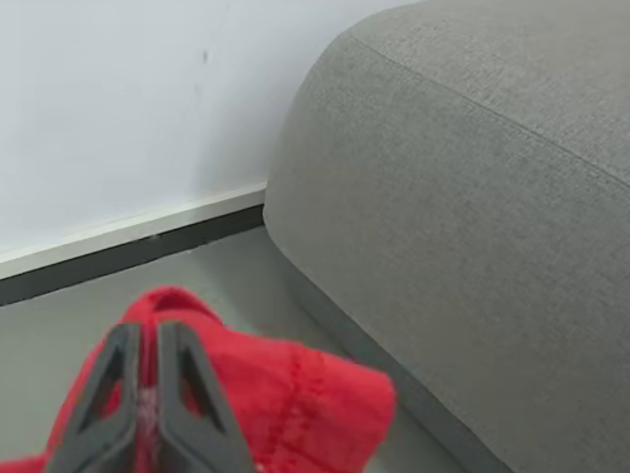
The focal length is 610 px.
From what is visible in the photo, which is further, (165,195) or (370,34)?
(165,195)

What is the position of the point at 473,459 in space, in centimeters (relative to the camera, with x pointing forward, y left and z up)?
(53.1, -13.1, -18.7)

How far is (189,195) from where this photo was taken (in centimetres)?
74.2

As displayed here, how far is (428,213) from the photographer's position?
509 millimetres

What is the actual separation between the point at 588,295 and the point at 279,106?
434mm

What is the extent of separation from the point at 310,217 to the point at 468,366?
0.194m

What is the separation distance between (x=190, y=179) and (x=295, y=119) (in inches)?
7.17

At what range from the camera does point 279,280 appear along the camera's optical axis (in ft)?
2.496

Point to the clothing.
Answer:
[330, 396]

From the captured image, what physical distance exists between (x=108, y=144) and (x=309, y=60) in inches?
10.29

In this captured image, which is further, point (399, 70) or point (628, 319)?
point (399, 70)

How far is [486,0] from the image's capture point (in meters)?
0.615

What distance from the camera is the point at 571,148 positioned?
461mm

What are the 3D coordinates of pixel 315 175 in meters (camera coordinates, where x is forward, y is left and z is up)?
(0.587, 0.001, 0.054)

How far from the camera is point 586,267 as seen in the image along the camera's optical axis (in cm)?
44.0

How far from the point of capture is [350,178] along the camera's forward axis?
556mm

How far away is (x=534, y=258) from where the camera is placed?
18.07 inches

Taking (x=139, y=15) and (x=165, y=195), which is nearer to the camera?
(x=139, y=15)
